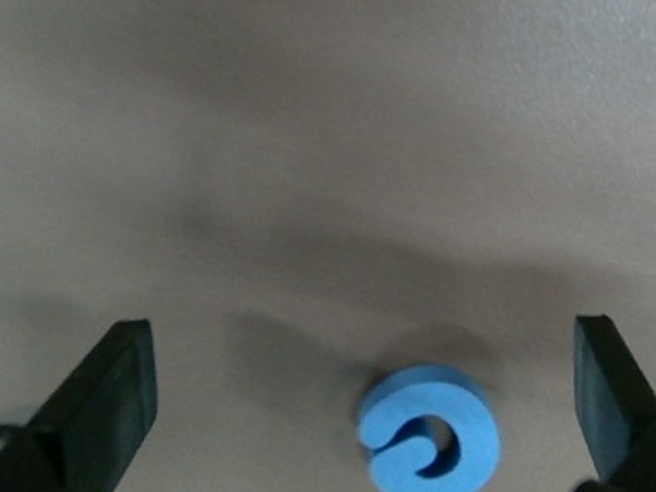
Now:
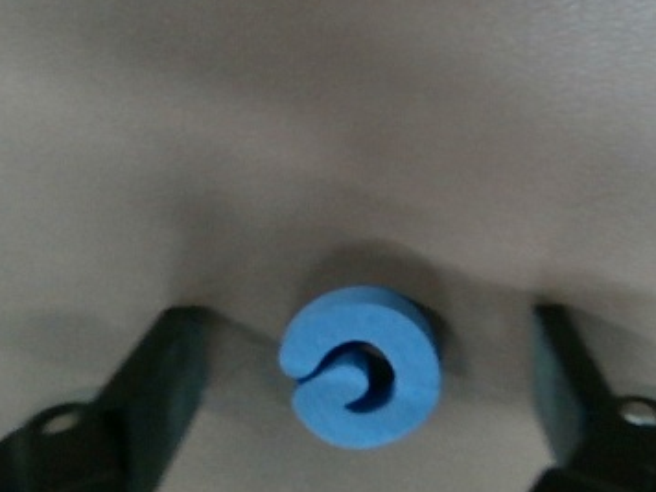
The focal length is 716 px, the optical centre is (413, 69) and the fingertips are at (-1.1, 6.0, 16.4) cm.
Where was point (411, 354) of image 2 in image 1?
[474, 424]
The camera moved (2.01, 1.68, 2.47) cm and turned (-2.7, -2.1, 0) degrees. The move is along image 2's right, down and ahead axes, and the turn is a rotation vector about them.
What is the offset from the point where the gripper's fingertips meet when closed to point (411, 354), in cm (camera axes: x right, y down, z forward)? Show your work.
In image 1: (474, 424)
Lens distortion: small
Corrected for the turn = (474, 424) rotated by (2.7, 2.1, 0) degrees = (499, 384)
Shift in x = 499 − 411 = 88 px
Pixels from centre = 499 − 413 = 86 px
Depth = (focal length × move right − pixels from centre × move ahead) / shift = (716 × 2.01 − 86 × 2.47) / 88 = (1439.16 − 212.42) / 88 = 1226.74 / 88 = 13.9 cm
Right of the camera = (x − centre x) × depth / focal length = (411 − 413) × 13.9 / 716 = 0.0 cm
Down from the camera = (y − centre y) × depth / focal length = (354 − 69) × 13.9 / 716 = 5.5 cm
Offset = (right, down, depth) − fingertips = (0.0, 5.5, 13.9) − (-1.1, 6.0, 16.4) = (1.1, -0.5, -2.5) cm
If I closed now, would that point be between the fingertips? yes
